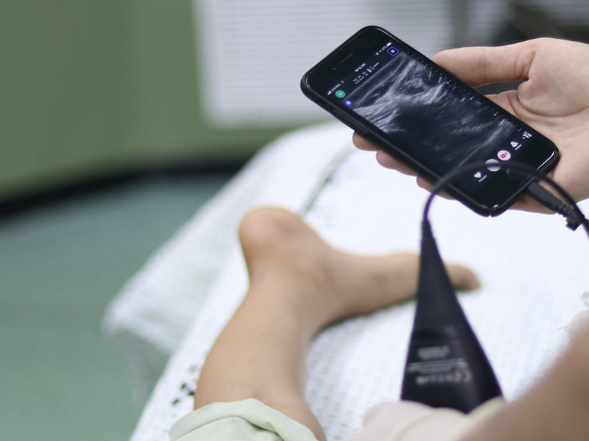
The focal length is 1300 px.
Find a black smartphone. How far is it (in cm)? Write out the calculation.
Location: (427, 118)
Edges: (325, 57), (529, 178)
Size in the image = sqrt((529 - 325)^2 + (178 - 57)^2) = 237 px
Real size: about 12.5 cm
Depth = focal length * real size / size in the image = 1300 * 12.5 / 237 = 68.6 cm
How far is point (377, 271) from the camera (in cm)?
82.7
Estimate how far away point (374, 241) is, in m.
0.919
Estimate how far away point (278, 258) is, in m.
0.812
